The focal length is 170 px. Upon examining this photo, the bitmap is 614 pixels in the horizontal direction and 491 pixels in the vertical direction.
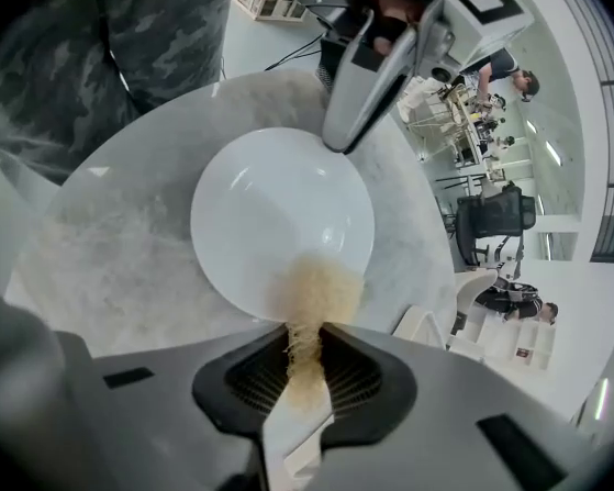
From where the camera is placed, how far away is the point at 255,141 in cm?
12.7

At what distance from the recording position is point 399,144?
0.245 meters

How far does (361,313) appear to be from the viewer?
0.533 ft

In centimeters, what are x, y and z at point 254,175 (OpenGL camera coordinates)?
(-4.3, 5.6, -12.4)

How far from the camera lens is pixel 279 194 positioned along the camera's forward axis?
0.133m

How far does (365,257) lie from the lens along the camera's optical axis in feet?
0.547

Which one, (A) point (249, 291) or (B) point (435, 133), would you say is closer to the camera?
(A) point (249, 291)

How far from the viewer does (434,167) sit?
1.759 m

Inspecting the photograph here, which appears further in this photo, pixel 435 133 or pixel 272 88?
pixel 435 133

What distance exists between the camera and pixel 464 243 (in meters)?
1.224

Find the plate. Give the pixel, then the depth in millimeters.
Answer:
[276,216], 131 millimeters

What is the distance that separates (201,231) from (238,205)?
0.107ft

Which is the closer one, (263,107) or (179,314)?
(179,314)

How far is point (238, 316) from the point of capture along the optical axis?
0.377ft

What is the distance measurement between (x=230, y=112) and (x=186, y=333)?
190 mm

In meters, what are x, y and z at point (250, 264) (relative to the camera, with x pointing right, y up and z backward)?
(-0.041, -0.014, -0.118)

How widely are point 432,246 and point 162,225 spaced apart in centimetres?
36.0

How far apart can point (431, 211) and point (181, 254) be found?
371 mm

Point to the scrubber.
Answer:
[312,292]
